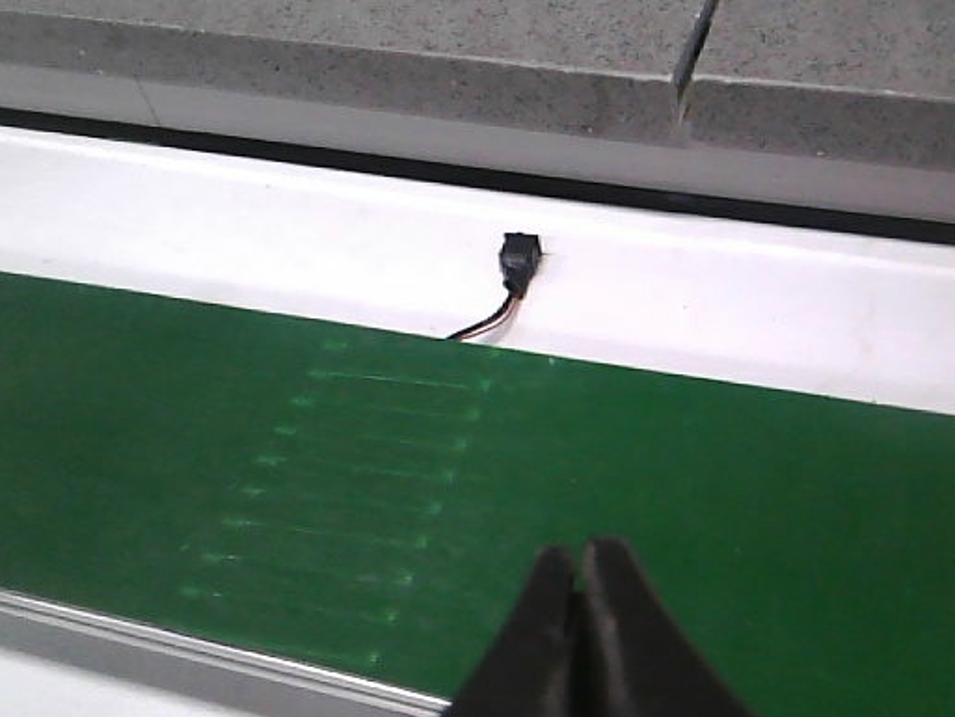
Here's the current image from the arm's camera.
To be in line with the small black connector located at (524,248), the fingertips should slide 3.3 cm left.
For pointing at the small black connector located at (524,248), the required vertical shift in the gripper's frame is down.
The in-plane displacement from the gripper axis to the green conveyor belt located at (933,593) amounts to 11.4 cm right and 10.6 cm down.
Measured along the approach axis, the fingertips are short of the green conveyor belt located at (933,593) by 16.2 cm.
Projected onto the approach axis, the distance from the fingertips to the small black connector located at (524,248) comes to 39.8 cm.
